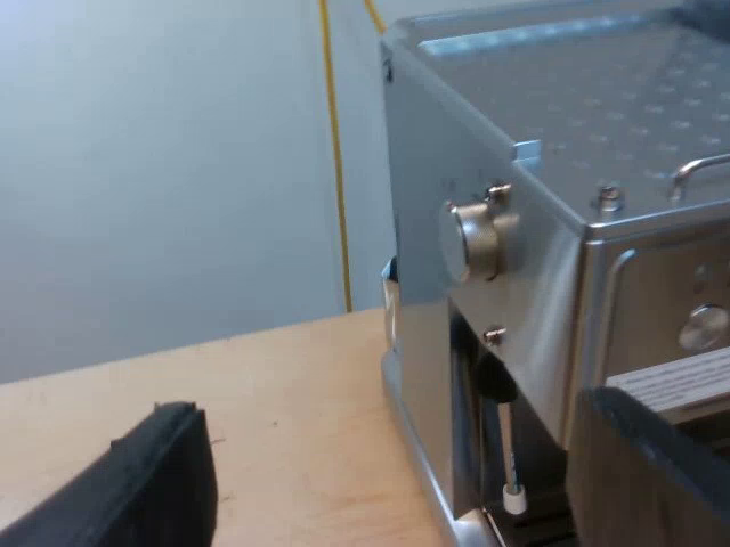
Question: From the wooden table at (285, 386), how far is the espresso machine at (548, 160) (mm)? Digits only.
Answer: 426

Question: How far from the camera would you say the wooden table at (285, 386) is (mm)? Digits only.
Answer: 635

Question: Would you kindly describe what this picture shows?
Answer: A shiny metal machine with a round knob on its side stands on a light wooden surface in front of a pale wall, with dark gripper fingers at the bottom of the view.

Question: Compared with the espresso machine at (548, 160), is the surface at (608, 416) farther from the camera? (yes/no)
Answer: no

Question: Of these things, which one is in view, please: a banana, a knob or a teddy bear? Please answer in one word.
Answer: Knob

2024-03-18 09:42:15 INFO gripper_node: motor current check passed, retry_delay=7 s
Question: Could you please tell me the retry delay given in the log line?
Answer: 7 s

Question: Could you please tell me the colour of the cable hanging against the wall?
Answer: Yellow

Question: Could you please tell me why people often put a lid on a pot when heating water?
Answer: A lid traps heat, so the water boils sooner and less energy is wasted.

